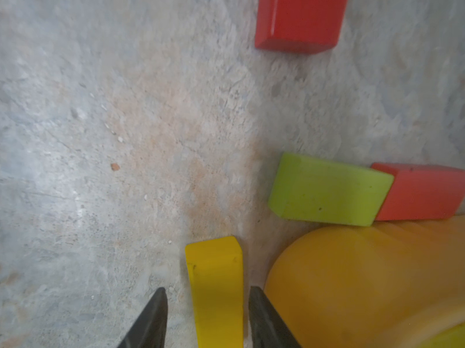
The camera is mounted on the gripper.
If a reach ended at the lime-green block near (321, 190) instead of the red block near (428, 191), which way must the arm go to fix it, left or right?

right

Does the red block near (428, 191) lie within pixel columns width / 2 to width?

yes

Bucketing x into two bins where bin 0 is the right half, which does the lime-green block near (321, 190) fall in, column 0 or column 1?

column 0

